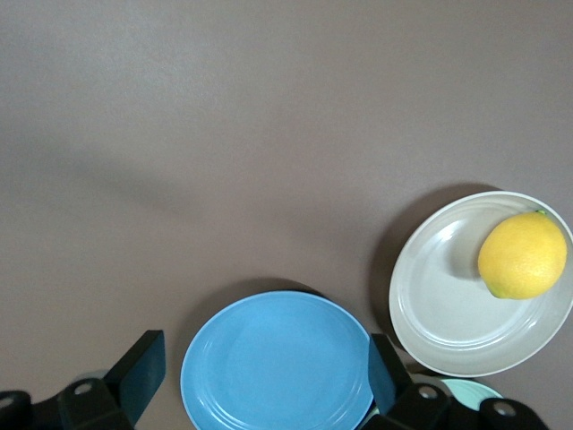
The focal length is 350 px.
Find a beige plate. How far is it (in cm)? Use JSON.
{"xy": [439, 304], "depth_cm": 36.2}
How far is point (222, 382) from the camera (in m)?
0.359
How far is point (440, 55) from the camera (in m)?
0.318
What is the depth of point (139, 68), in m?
0.297
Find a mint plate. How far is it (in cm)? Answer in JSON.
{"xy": [471, 391], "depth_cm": 37.7}
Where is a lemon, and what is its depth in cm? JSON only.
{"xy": [522, 255], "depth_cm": 30.4}
